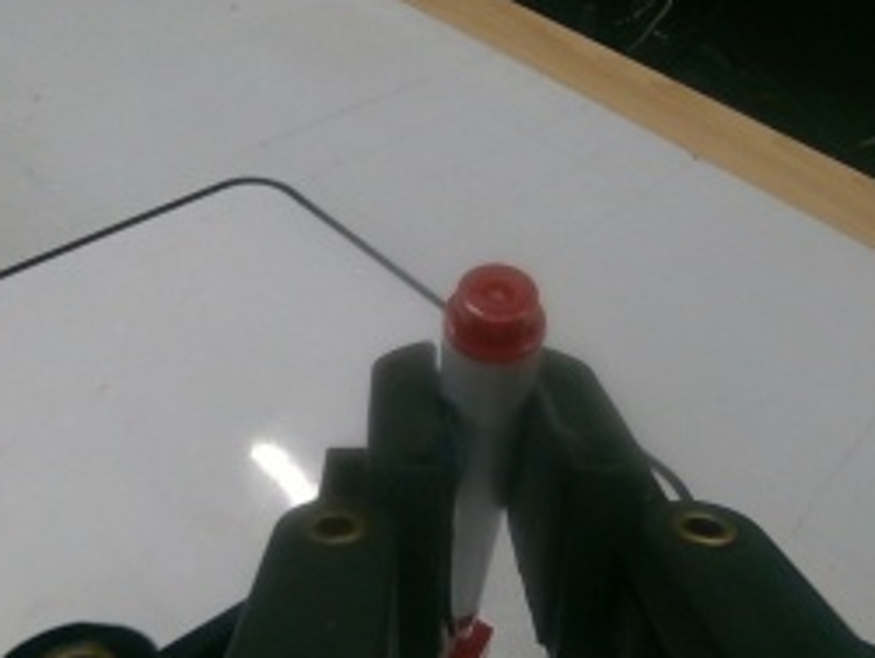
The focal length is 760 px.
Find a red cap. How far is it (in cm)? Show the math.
Position in the image: (491, 309)
Endpoints: (446, 313), (544, 313)
Size in pixels = 544 - 446 = 98 px
Physical size ≈ 1.1 cm
Distance = focal length × physical size / size in pixels = 760 × 1.1 / 98 = 8.5 cm
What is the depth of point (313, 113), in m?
0.33
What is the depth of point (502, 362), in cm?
8.7
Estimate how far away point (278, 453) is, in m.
0.21
